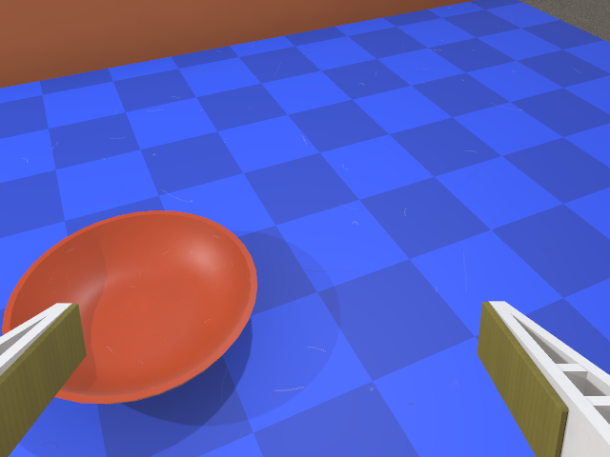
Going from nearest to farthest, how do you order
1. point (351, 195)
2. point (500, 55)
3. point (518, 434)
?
point (518, 434) < point (351, 195) < point (500, 55)

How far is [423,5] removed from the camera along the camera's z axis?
0.550 meters

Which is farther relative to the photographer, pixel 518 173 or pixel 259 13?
pixel 259 13

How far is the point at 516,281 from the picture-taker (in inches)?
10.62

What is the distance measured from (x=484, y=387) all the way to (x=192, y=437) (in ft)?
0.415

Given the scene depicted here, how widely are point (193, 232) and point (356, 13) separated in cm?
35.4

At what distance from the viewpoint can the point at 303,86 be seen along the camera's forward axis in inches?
16.83

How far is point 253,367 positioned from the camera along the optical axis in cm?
23.2

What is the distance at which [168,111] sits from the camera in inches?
15.63

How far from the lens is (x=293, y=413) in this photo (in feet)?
0.708

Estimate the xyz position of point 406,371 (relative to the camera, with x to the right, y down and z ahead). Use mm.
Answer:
(46, 64, 230)

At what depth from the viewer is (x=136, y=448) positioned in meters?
0.205

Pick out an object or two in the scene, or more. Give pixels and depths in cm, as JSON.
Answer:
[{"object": "bowl", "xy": [142, 301], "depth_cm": 25.5}]

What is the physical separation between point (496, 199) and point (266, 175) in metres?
0.146

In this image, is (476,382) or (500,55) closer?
(476,382)

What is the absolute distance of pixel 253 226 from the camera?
0.301 meters

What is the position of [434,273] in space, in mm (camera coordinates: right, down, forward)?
(69, 24, 274)

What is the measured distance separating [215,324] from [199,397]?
35 millimetres
